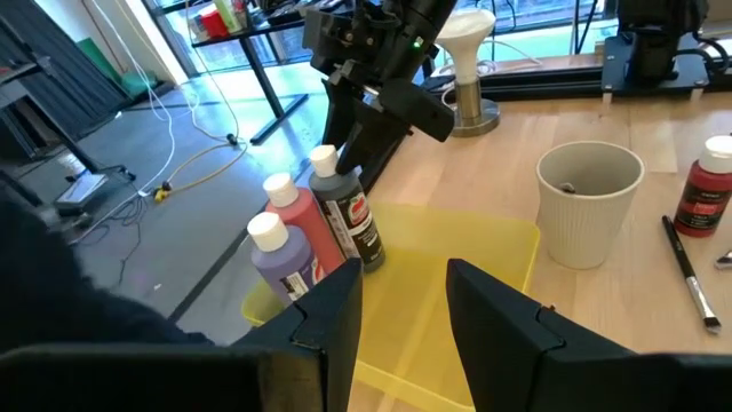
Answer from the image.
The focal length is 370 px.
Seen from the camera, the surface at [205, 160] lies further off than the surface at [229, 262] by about 0.99m.
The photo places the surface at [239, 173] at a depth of 2.58m.
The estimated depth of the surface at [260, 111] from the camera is 3.33m.
